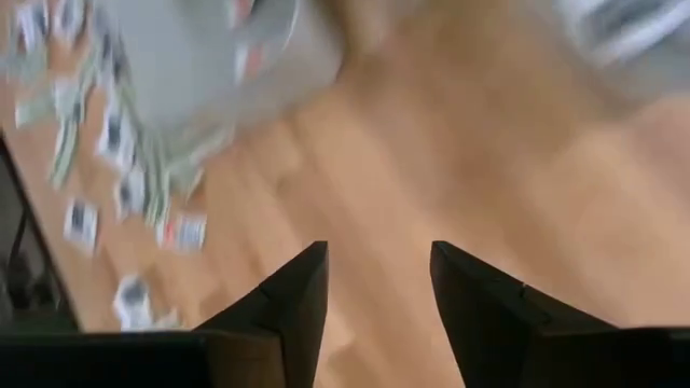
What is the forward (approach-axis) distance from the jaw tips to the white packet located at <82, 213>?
~27.0 centimetres
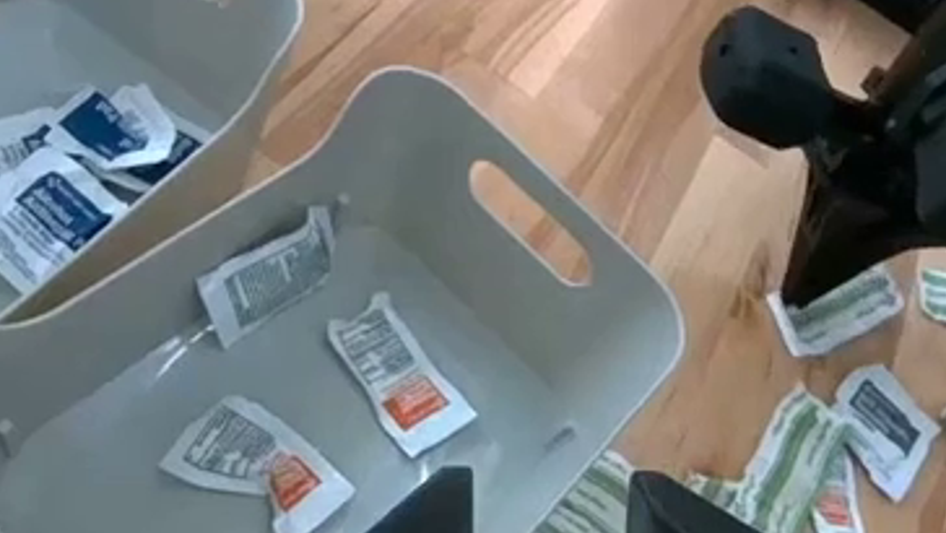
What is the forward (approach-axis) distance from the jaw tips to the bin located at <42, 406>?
~14.5 centimetres
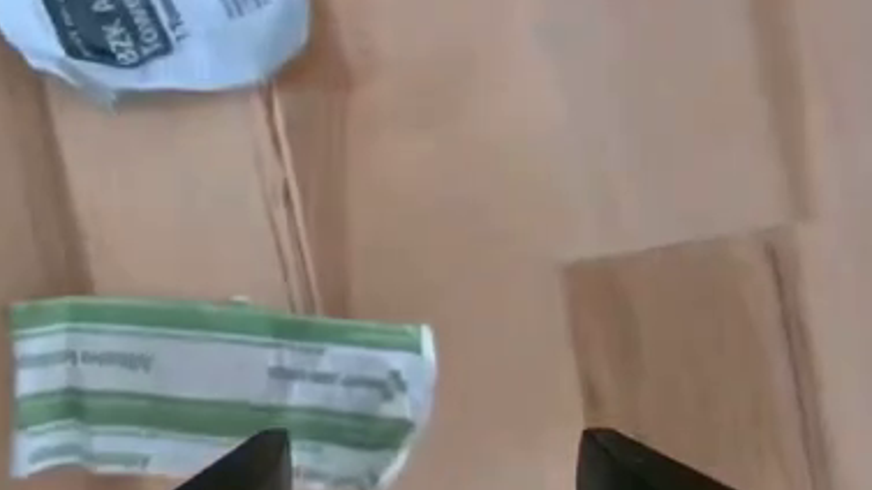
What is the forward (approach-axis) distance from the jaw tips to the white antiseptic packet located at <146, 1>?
~5.1 centimetres
